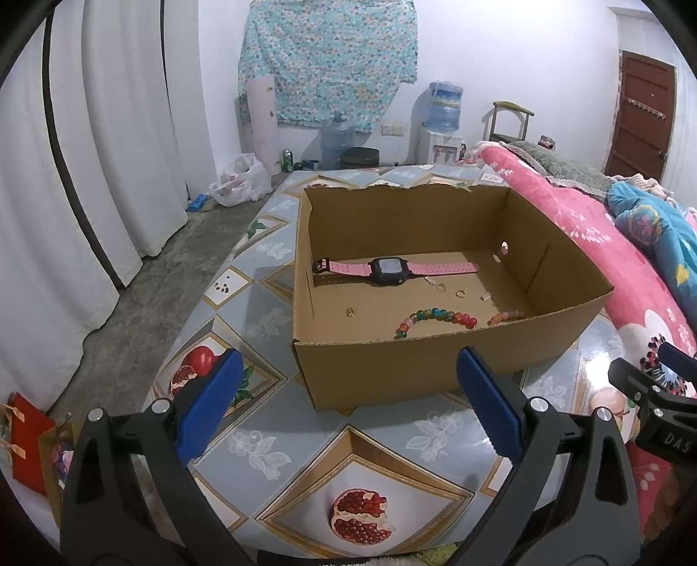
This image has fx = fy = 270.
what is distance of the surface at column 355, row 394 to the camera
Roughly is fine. 20 centimeters.
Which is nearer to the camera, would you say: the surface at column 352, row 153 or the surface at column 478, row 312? The surface at column 478, row 312.
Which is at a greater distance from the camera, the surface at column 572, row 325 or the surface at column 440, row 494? The surface at column 572, row 325.
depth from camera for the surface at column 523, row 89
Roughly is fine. 147 centimeters.
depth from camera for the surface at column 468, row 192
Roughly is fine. 33 centimeters.
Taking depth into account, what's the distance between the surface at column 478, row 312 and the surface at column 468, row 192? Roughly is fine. 16 centimeters.
